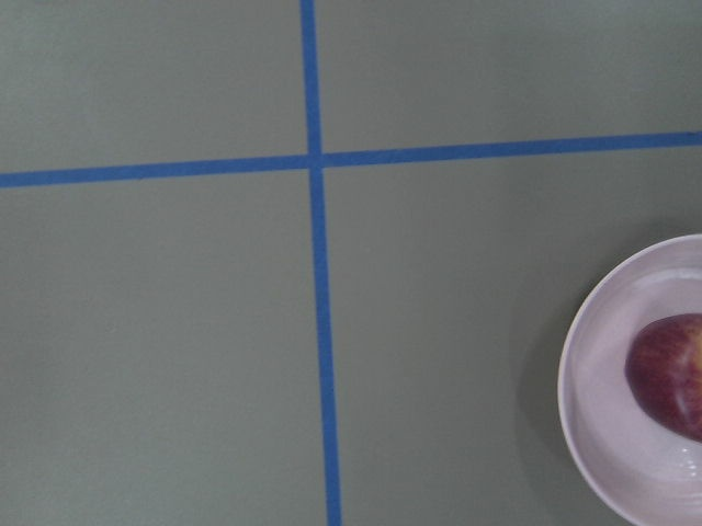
I need to know: is the spot at pixel <208, 189> over 26 centimetres from the camera?
[A] No
[B] Yes
-> [B] Yes
How far from the camera would you say the spot at pixel <285, 99> is?
[A] 58 centimetres
[B] 22 centimetres
[C] 36 centimetres
[D] 94 centimetres
-> [C] 36 centimetres
How far apart are the spot at pixel <554, 427> and the spot at pixel <611, 279> in real space, point to point?
[A] 23 centimetres
[B] 11 centimetres
-> [B] 11 centimetres
Range to the spot at pixel <154, 343>?
[A] 74 centimetres
[B] 36 centimetres
-> [B] 36 centimetres
Not the pixel distance, the real one: how far is the spot at pixel <154, 343> from the spot at pixel <546, 320>?
[A] 28 centimetres
[B] 87 centimetres
[C] 49 centimetres
[D] 16 centimetres
-> [A] 28 centimetres
Find the depth of the spot at pixel <546, 320>.
[A] 36 centimetres
[B] 19 centimetres
-> [A] 36 centimetres
Where along the depth axis is the spot at pixel <346, 187>, counting from the camera?
[A] 368 centimetres
[B] 36 centimetres
[C] 170 centimetres
[D] 78 centimetres
-> [B] 36 centimetres
